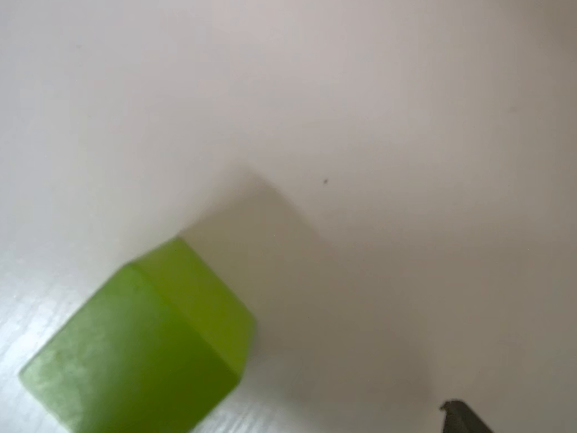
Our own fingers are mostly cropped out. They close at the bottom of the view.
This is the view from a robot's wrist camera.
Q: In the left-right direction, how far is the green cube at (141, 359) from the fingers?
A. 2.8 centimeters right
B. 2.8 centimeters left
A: B.
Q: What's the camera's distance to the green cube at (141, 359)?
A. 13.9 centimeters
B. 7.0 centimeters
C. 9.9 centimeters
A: B.
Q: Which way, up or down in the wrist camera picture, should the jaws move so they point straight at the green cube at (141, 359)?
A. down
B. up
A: B.
